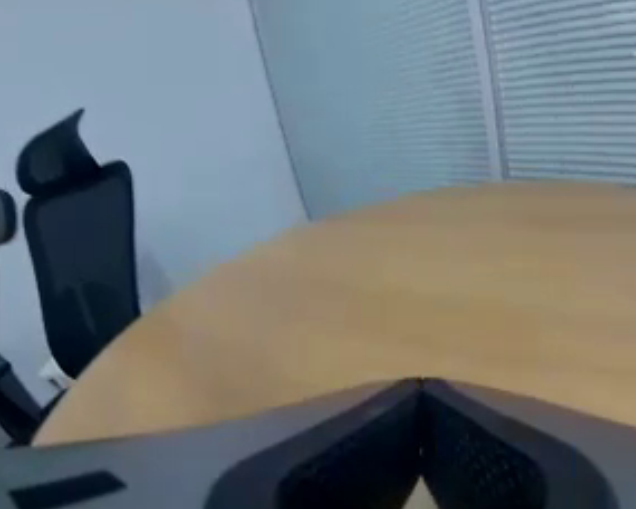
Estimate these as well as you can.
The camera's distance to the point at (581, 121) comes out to 21.0 inches.
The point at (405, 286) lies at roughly 17.0 inches from the camera.
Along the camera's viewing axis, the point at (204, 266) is 64.1 inches out.
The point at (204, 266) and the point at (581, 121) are 61.8 inches apart.
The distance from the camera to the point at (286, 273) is 22.8 inches.
